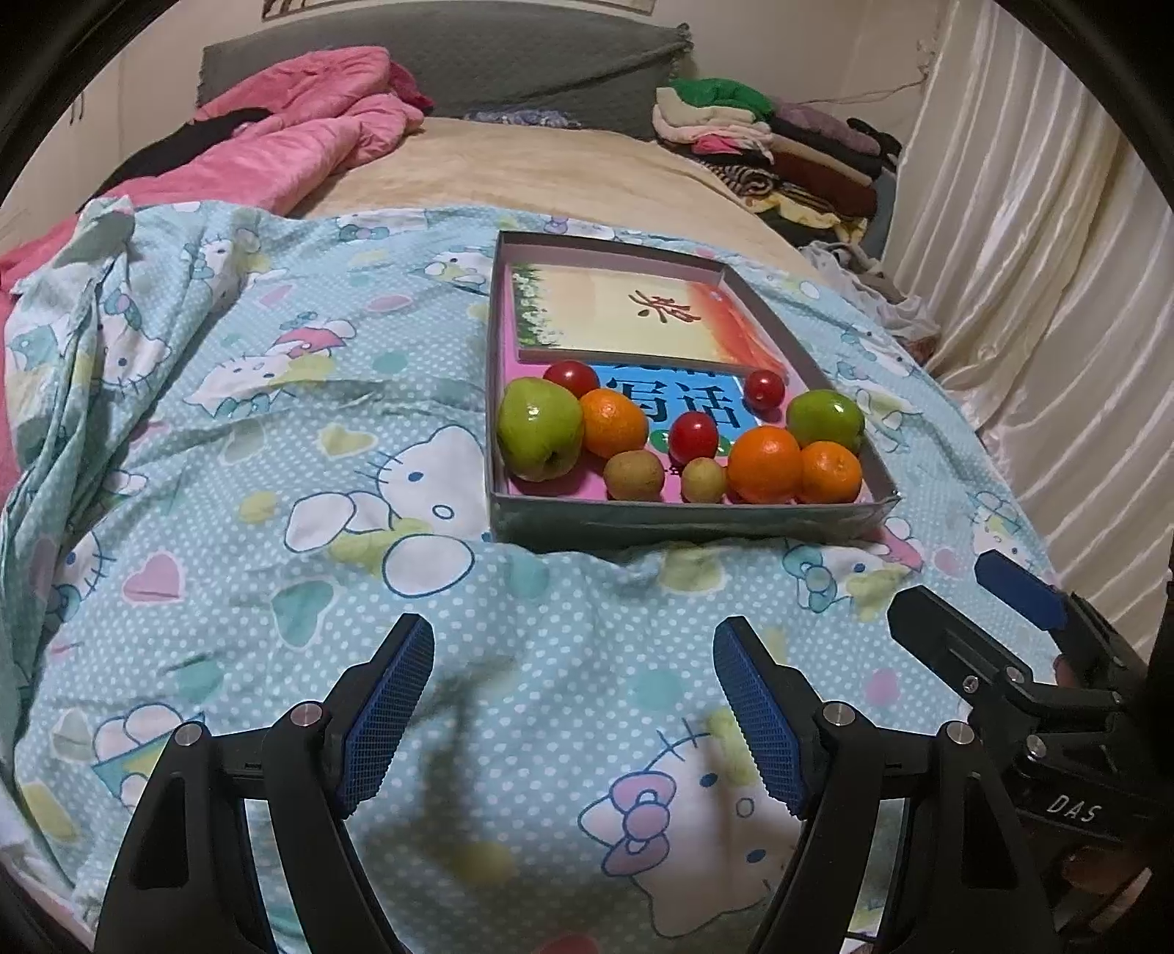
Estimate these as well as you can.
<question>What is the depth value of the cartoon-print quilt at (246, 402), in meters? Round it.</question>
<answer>0.20</answer>
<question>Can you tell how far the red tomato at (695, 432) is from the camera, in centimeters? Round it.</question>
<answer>22</answer>
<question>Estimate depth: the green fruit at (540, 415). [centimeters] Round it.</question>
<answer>19</answer>
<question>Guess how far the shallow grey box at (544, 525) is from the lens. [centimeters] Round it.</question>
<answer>18</answer>
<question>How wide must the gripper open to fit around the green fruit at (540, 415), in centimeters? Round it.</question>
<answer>4</answer>
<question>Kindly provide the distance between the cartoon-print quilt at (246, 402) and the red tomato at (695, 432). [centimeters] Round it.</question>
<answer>25</answer>
